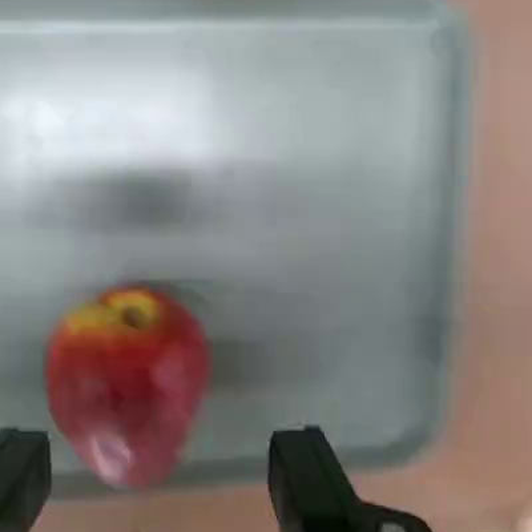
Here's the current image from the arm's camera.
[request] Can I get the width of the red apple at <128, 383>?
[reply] 2.7 in
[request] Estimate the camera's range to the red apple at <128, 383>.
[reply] 8.1 in
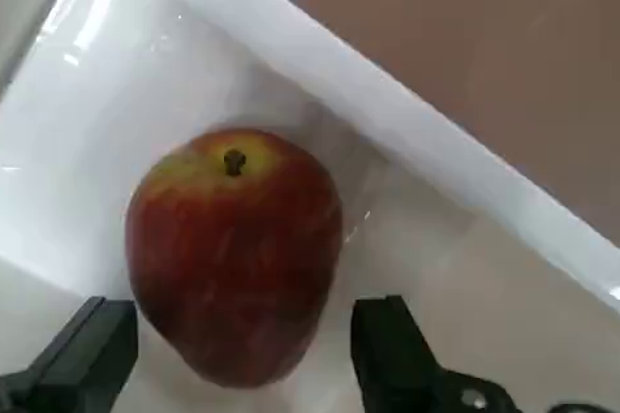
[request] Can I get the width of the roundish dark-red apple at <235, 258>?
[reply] 2.7 in
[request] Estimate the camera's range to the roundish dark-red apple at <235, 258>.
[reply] 5.5 in
